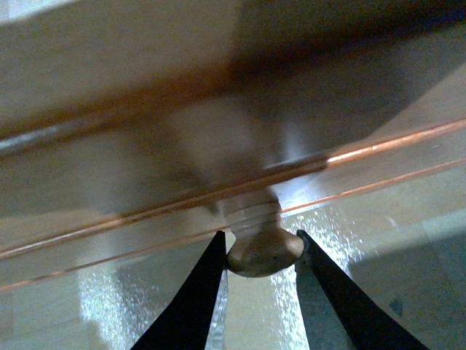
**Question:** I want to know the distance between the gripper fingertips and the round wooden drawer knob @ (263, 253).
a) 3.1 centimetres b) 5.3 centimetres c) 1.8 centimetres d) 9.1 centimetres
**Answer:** c) 1.8 centimetres

